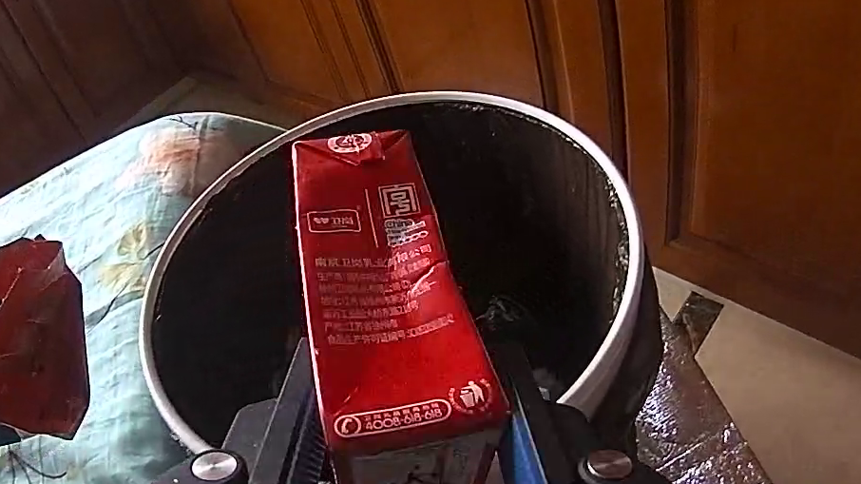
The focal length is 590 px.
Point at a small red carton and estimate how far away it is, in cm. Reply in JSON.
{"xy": [411, 398], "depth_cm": 9.5}
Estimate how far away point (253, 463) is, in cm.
8.3
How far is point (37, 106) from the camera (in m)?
1.28
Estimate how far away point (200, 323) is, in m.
0.24
